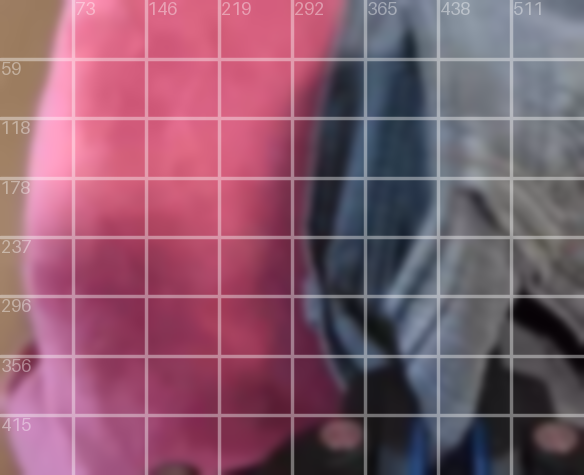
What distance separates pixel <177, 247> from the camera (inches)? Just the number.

6.4

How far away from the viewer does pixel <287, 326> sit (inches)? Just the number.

6.3

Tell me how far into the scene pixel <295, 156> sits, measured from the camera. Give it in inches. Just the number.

6.7

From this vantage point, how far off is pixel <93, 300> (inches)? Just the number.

6.1

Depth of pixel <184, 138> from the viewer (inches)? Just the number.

6.6

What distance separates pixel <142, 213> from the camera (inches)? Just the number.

6.3

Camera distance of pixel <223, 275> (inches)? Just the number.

6.4

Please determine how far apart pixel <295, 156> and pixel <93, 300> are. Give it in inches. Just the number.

3.0

